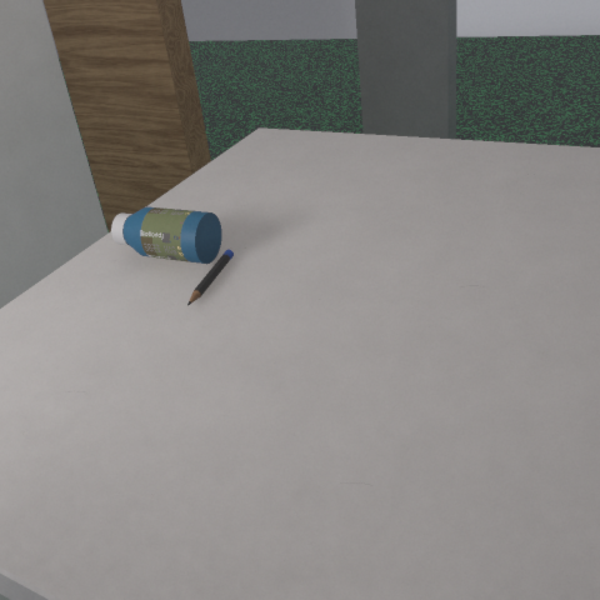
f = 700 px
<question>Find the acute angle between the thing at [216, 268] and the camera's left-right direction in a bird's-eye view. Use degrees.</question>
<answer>Approximately 71°</answer>
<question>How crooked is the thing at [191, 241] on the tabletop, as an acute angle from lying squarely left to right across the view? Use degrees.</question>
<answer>Approximately 24°</answer>
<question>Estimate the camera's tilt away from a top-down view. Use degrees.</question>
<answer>Approximately 58°</answer>
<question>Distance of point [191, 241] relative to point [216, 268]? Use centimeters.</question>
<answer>Approximately 3 centimeters</answer>
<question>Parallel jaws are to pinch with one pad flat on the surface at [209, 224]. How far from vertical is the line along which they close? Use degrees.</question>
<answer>Approximately 90°</answer>
